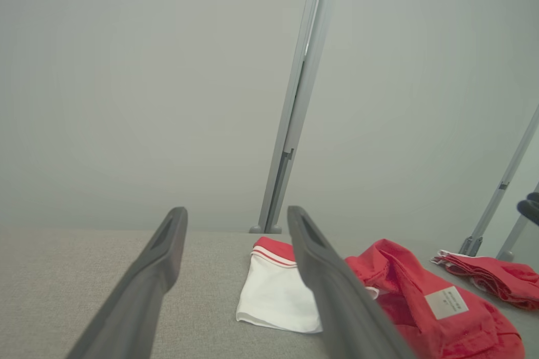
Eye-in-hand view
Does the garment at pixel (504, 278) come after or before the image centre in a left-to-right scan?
after

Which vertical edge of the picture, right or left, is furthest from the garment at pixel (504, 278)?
left

